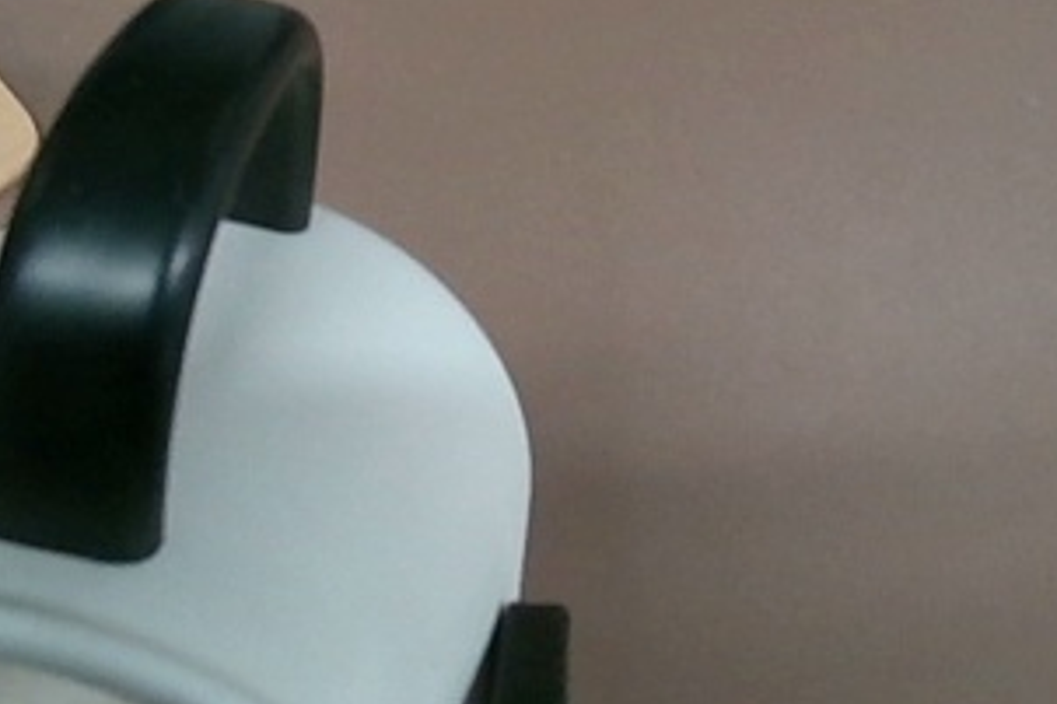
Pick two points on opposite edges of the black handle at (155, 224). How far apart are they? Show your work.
Actual size ≈ 5.4 cm
Edges: (10, 541), (259, 0)
Apparent size = √((259 - 10)² + (541 - 0)²) = 596 px
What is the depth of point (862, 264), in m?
0.523
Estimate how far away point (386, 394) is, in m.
0.152
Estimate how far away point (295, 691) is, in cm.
11.3
